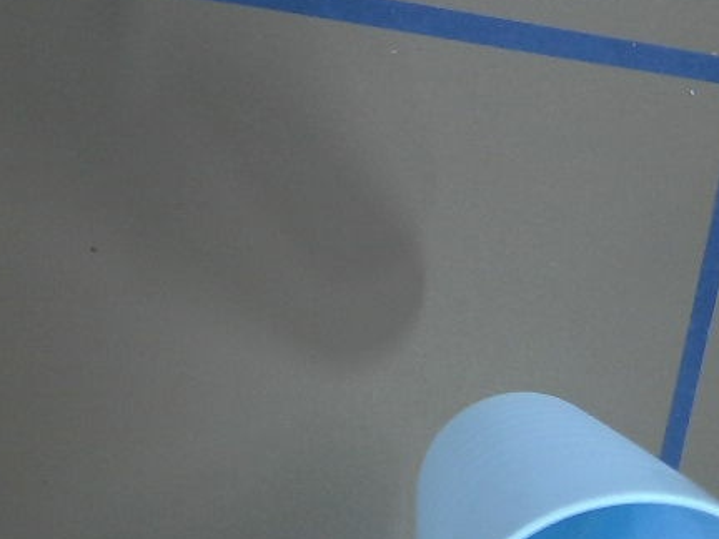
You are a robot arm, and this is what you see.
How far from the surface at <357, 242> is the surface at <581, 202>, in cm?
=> ~8.7 cm.
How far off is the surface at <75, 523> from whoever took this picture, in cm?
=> ~28.0 cm.
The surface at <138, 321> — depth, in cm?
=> ~26.9 cm.
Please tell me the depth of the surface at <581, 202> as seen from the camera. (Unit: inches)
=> ~11.4 in.
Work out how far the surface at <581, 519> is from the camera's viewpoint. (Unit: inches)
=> ~8.9 in.
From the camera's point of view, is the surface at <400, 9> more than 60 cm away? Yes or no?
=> No.
